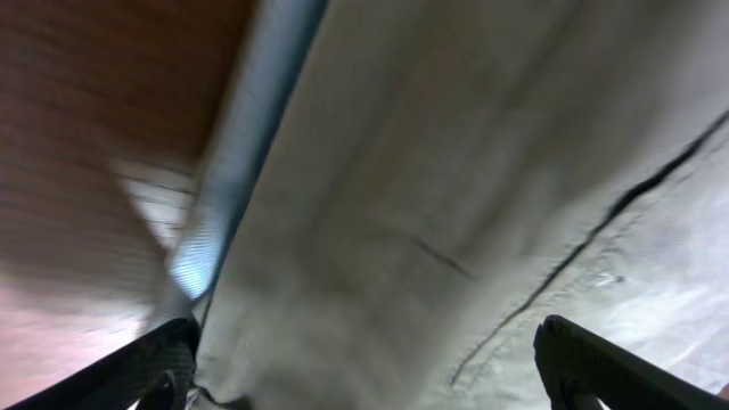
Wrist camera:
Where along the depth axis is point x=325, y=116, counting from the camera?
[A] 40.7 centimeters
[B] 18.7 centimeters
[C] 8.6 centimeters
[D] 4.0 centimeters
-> [C]
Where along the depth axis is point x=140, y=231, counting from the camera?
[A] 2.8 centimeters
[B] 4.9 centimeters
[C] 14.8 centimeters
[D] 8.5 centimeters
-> [D]
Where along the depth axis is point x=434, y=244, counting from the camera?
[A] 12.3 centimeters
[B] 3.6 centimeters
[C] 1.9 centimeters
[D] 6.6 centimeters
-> [A]
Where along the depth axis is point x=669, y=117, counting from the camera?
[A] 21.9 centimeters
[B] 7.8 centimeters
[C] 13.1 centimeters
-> [C]
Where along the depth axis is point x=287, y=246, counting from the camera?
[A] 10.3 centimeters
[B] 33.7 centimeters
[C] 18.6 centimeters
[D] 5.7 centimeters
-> [A]
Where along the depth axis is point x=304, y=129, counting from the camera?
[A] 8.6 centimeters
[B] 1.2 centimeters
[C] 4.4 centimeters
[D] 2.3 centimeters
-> [A]
